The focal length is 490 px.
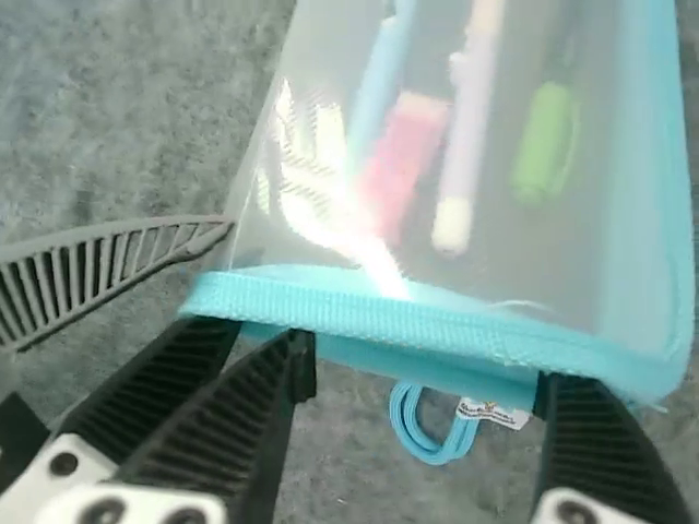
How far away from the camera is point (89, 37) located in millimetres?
211

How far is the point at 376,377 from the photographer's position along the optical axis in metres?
0.240

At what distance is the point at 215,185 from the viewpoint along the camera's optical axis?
0.729ft

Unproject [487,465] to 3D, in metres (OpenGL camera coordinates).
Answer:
(0.064, -0.102, -0.249)

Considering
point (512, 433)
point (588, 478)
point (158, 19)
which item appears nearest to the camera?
point (588, 478)

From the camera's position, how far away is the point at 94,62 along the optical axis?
0.699 feet

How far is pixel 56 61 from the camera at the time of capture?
213mm

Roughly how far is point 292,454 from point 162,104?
0.577 feet

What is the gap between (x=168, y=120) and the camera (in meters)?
0.217

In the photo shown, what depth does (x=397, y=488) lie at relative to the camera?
0.251m

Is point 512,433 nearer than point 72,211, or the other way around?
point 72,211

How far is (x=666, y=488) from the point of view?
80 mm

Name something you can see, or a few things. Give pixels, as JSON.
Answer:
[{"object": "tag", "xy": [495, 413]}]

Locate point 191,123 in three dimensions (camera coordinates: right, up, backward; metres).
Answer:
(-0.074, 0.061, -0.218)

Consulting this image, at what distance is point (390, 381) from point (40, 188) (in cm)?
18.3

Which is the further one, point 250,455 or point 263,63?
point 263,63

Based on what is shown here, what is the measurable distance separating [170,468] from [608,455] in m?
0.074

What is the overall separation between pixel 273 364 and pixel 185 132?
5.80 inches
